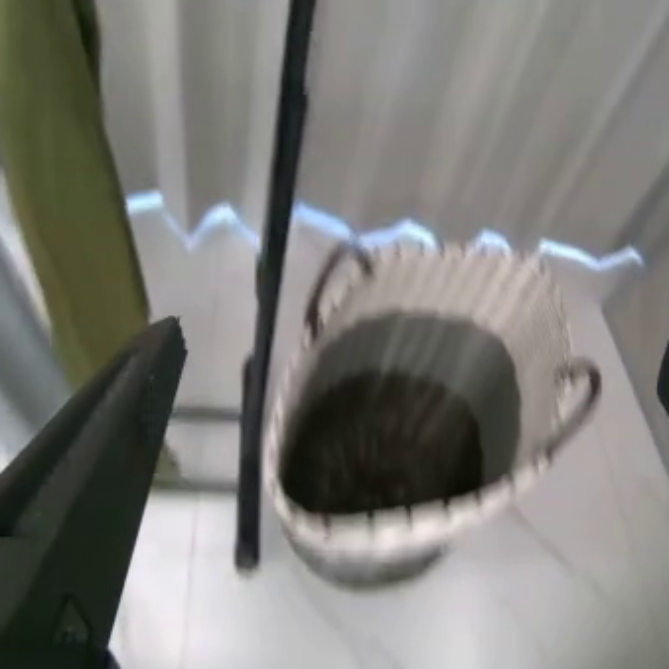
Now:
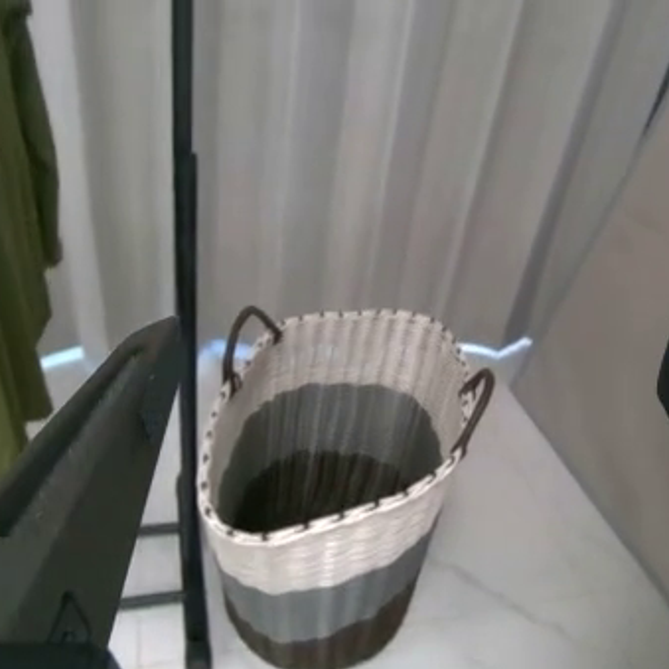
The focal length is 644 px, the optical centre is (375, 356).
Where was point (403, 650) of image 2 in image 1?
[443, 582]
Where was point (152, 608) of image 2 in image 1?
[211, 497]
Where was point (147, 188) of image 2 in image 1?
[245, 40]
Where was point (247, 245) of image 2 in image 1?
[349, 115]
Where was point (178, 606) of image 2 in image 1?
[233, 503]
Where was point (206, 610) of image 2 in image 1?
[258, 514]
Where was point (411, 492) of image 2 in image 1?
[485, 503]
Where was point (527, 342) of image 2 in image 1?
[636, 258]
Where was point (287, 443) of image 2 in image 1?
[360, 365]
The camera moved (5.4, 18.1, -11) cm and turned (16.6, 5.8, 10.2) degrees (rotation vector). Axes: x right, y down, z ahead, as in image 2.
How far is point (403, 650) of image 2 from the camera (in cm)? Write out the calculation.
Match in image 1: (443, 582)
Lens distortion: small
Corrected for the turn = (443, 582) rotated by (-16.6, -5.8, -10.2) degrees = (446, 805)
Parallax in y = 805 − 650 = 155 px
Pixels from centre = 805 − 356 = 449 px
Depth = (focal length × move down − pixels from centre × move ahead) ÷ parallax = (644 × 18.1 − 449 × (-11)) ÷ 155 = (11656.4 − (-4939)) ÷ 155 = 16595.4 ÷ 155 = 107.1 cm
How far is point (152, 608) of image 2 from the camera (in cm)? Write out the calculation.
Match in image 1: (211, 497)
Lens distortion: small
Corrected for the turn = (211, 497) rotated by (-16.6, -5.8, -10.2) degrees = (164, 759)
Parallax in y = 759 − 608 = 151 px
Pixels from centre = 759 − 356 = 403 px
Depth = (focal length × move down − pixels from centre × move ahead) ÷ parallax = (644 × 18.1 − 403 × (-11)) ÷ 151 = (11656.4 − (-4433)) ÷ 151 = 16089.4 ÷ 151 = 106.6 cm
